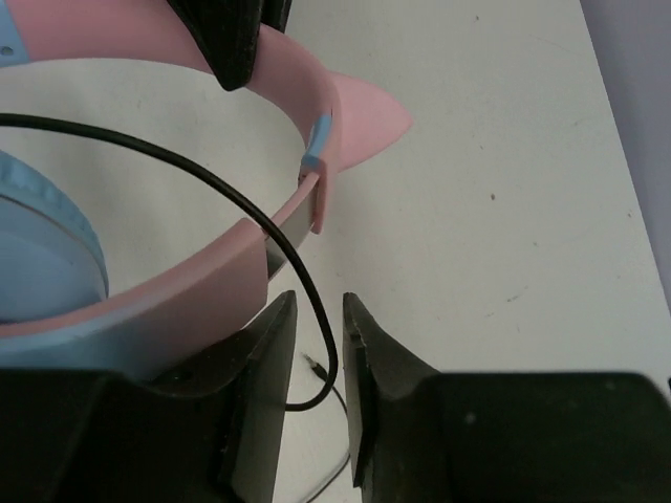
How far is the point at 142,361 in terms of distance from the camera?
0.268 ft

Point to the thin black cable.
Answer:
[211,183]

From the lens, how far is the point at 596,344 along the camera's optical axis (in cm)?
46.5

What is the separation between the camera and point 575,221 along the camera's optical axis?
0.477m

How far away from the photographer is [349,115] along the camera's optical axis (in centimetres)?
14.4

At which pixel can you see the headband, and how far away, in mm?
[211,272], 81 mm

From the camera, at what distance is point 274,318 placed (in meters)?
0.117

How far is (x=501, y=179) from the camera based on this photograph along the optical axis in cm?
45.2

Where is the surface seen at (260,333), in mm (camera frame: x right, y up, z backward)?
(-19, -19, -103)

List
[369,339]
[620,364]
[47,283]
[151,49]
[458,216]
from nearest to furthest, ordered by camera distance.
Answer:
1. [47,283]
2. [369,339]
3. [151,49]
4. [458,216]
5. [620,364]

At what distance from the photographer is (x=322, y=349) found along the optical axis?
14.54 inches

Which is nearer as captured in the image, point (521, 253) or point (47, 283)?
point (47, 283)

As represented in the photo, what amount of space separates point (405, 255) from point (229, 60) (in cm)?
27.4

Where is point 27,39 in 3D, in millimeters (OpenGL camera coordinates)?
(-129, 92, -170)

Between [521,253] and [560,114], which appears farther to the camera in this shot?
[560,114]

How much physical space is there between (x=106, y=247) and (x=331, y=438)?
250mm

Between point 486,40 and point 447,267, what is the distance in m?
0.273

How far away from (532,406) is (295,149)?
374mm

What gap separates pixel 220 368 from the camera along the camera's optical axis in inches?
3.18
